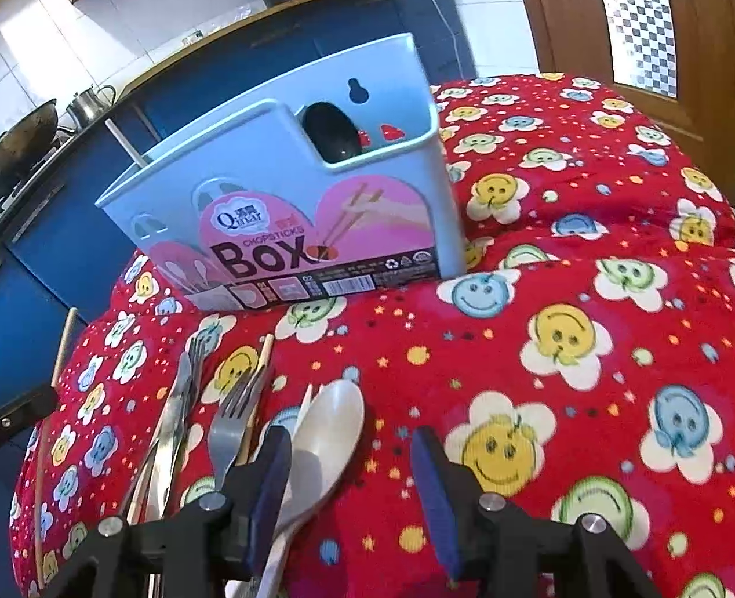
Q1. camera to the surface at (603, 562) distance pls
A1. Around 47 mm

Q2. The surface at (144, 352) or the spoon at (327, 441): which one is farther away from the camera?
A2. The surface at (144, 352)

Q3. In this picture, how far from the camera is the surface at (484, 281)?
A3. Around 159 mm

